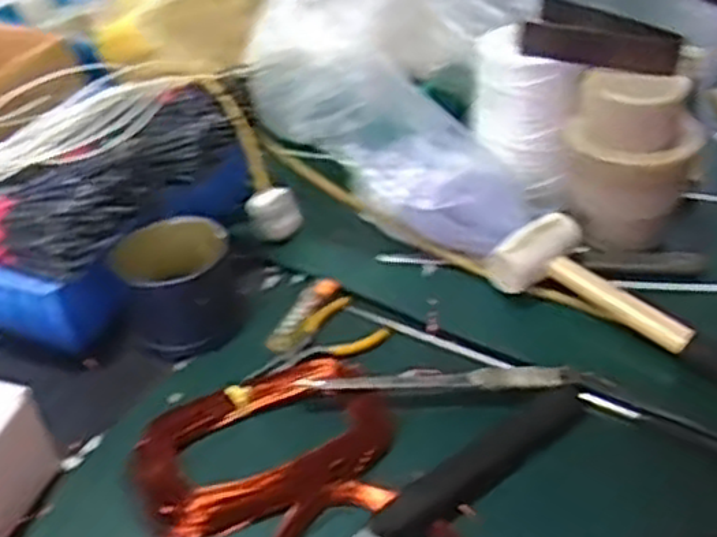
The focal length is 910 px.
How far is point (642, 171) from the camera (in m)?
0.759
